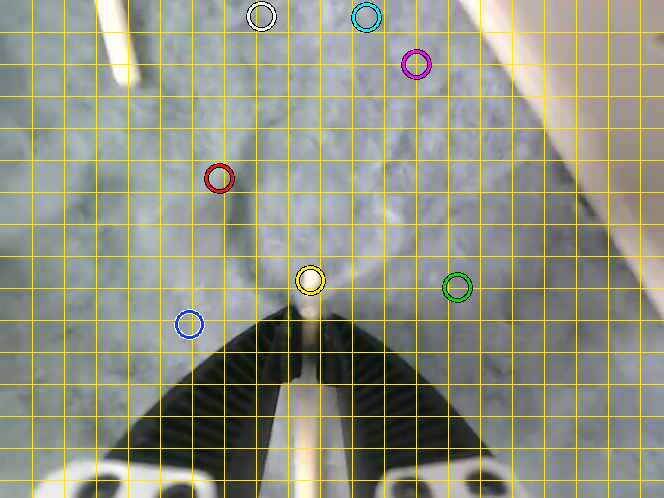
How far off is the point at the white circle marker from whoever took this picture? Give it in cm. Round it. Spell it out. eleven centimetres
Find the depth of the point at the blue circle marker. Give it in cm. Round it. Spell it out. thirteen centimetres
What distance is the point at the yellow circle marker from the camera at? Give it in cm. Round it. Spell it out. twelve centimetres
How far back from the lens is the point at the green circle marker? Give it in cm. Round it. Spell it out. thirteen centimetres
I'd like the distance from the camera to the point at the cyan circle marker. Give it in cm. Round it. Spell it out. eleven centimetres
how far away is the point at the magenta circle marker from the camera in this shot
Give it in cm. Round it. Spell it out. eleven centimetres
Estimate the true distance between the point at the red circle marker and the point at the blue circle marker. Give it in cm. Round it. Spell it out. four centimetres
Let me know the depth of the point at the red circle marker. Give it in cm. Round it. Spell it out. twelve centimetres
